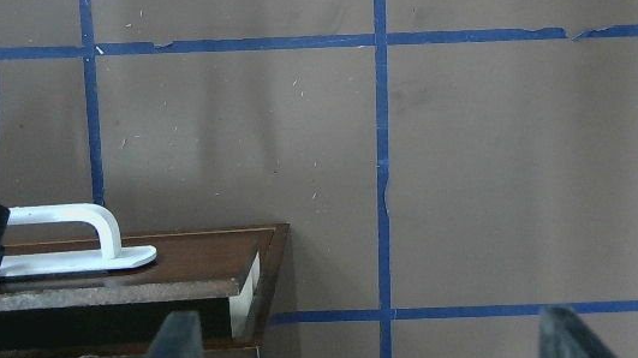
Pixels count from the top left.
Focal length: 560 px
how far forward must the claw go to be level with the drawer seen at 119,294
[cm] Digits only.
14.0
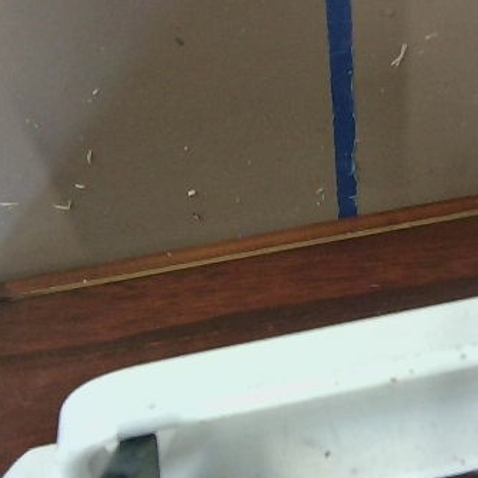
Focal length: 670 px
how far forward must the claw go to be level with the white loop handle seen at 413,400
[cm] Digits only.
1.4
